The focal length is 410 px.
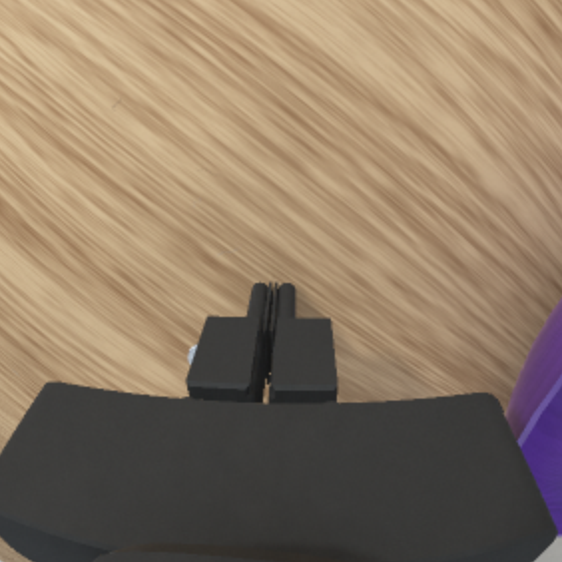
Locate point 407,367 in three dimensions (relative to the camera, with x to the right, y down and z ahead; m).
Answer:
(0.053, 0.038, 0.167)

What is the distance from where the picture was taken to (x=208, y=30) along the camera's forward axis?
11.0cm

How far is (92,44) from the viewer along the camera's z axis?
0.372 ft

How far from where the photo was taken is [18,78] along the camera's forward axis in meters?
0.12

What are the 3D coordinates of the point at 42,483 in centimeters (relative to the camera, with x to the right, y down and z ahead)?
(-4.8, 4.3, 6.8)

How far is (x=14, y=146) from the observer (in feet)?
0.44

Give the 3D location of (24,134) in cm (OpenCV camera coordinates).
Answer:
(-10.1, -5.2, 13.0)

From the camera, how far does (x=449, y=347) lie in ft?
0.53

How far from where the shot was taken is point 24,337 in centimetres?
18.0

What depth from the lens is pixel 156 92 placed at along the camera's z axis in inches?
4.75

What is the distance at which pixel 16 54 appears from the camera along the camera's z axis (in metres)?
0.12

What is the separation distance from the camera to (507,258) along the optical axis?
0.458 ft
